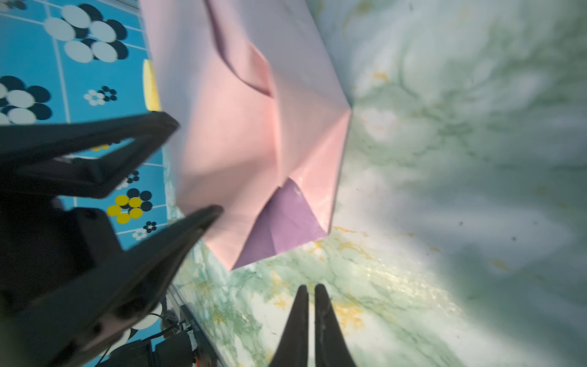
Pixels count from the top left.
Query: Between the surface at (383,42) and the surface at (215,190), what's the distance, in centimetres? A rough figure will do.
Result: Just about 13 centimetres.
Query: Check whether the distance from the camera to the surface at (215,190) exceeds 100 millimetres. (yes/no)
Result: Yes
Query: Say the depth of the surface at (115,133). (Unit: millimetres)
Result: 99 millimetres, roughly.
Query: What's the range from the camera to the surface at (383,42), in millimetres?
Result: About 115 millimetres.
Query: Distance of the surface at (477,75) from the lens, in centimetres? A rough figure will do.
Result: Somewhere near 9 centimetres.
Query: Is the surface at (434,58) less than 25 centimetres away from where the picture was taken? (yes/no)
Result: Yes
